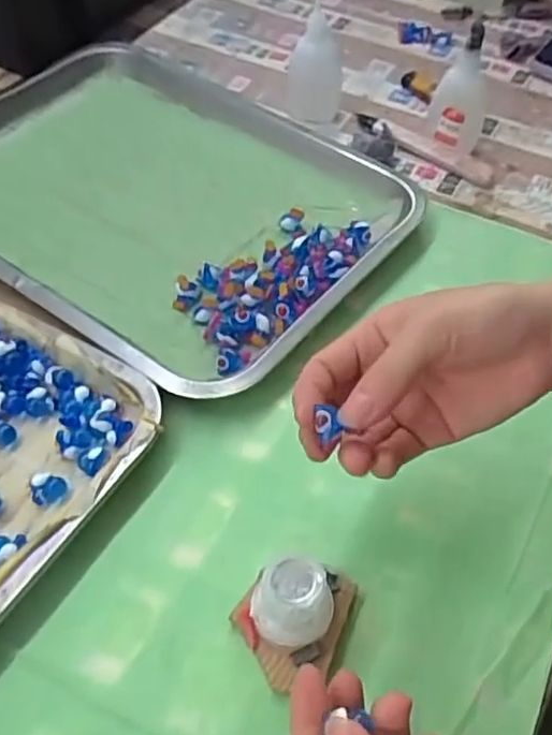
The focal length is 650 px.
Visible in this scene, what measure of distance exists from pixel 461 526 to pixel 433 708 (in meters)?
0.098

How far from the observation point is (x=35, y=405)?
0.390 m

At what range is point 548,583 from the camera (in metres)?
0.320

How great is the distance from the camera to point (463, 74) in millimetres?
541

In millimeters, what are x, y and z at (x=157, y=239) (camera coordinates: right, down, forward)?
(-86, -90, 498)

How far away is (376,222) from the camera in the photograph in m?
0.497

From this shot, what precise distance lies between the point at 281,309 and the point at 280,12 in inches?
18.66

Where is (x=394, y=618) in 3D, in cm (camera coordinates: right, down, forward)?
(5.9, 12.5, 30.6)

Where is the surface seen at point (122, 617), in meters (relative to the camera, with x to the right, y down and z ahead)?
(-0.076, 0.124, 0.311)

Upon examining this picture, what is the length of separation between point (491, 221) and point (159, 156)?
27.0cm

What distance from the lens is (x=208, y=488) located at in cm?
35.7

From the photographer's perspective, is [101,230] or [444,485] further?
[101,230]

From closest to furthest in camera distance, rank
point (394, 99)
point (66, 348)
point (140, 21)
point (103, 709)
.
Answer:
point (103, 709), point (66, 348), point (394, 99), point (140, 21)

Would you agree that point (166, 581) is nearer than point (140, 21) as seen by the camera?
Yes

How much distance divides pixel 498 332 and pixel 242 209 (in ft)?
0.965

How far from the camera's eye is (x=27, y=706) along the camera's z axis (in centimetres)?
28.3

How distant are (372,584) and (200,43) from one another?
0.586 metres

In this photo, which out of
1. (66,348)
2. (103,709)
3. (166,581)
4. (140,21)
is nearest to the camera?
(103,709)

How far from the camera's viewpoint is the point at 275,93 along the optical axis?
0.635 m

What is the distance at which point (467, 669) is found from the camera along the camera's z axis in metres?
0.288

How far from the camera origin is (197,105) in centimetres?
61.3

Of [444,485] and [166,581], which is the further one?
[444,485]

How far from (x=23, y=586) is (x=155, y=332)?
7.53 inches
